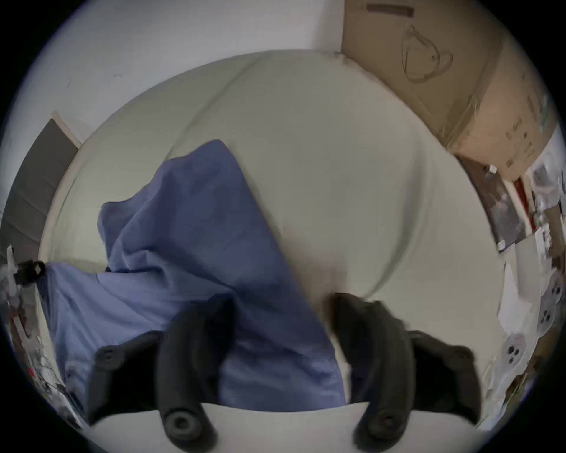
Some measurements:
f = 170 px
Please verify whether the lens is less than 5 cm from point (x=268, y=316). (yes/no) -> No.
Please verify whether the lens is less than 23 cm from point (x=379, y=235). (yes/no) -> Yes.
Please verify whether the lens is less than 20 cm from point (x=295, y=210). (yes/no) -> Yes.
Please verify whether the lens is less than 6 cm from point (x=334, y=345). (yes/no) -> No.
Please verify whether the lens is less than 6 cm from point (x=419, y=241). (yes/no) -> No.
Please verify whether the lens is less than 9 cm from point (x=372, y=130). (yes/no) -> No.
